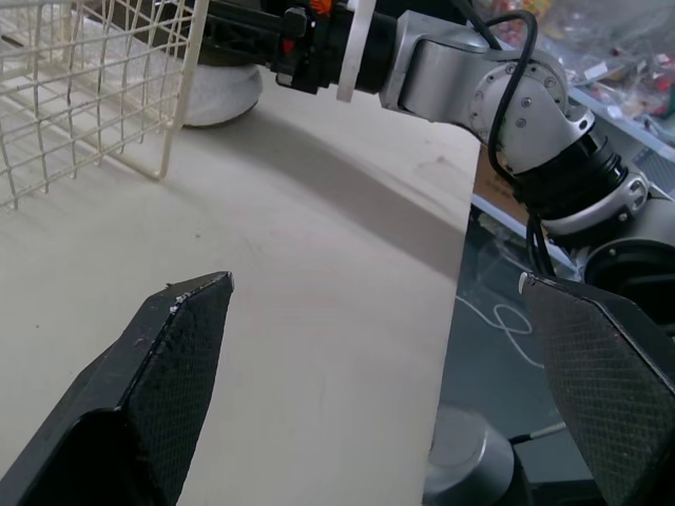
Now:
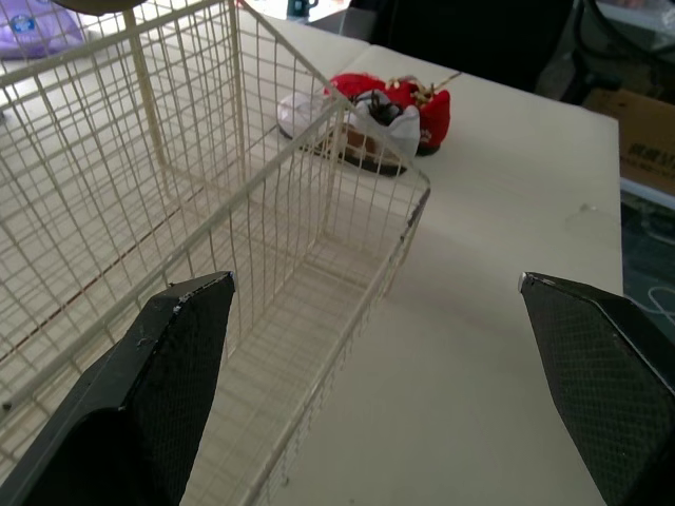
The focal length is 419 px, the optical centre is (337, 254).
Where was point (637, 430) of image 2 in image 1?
on the gripper
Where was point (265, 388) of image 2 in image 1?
out of view
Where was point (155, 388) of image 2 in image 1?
on the gripper
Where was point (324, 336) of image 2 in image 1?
[22, 204]
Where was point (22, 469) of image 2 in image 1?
on the gripper
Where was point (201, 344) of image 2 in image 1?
on the gripper
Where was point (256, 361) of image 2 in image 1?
out of view
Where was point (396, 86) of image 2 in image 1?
out of view
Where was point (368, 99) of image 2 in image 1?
out of view
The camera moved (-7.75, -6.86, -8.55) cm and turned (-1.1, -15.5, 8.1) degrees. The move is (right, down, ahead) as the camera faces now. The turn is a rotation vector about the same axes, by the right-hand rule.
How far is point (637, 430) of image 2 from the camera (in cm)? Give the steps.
Same point in image 1: it moves with the camera, so can't triangulate
Depth ~ 6.2 cm
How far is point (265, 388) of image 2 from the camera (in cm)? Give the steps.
Same point in image 1: out of view, so can't triangulate
Depth ~ 26.6 cm
